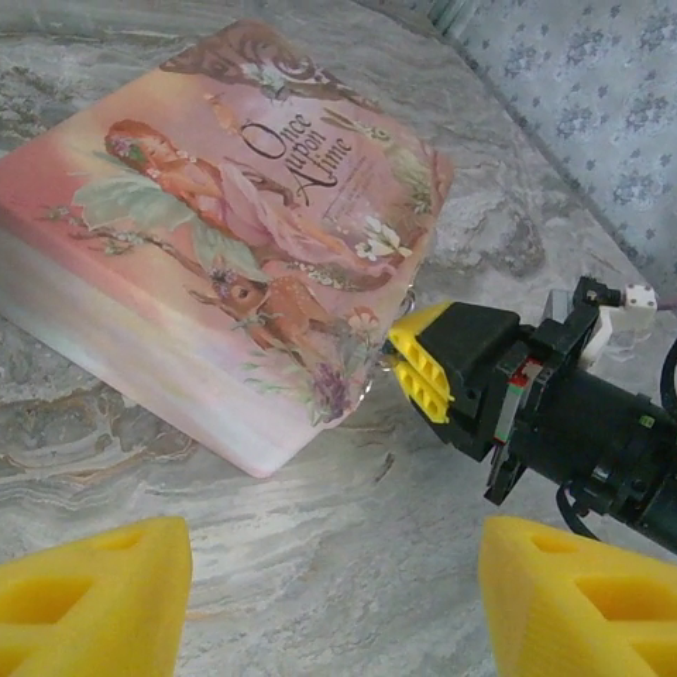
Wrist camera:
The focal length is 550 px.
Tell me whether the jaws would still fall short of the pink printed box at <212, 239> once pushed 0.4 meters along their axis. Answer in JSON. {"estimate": false}
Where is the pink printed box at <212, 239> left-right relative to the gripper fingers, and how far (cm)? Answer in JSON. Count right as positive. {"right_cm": -5.2}
